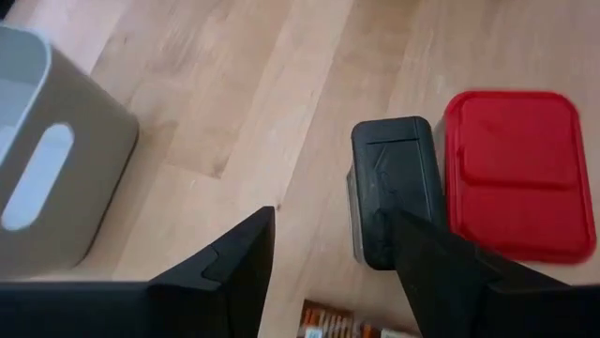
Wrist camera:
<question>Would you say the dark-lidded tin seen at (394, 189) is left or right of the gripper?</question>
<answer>That's right.</answer>
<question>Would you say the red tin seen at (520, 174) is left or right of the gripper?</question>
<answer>That's right.</answer>
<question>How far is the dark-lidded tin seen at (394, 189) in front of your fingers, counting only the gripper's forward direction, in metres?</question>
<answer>Approximately 0.007m.</answer>
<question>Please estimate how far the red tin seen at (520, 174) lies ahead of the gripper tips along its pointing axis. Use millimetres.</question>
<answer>Roughly 5mm.</answer>
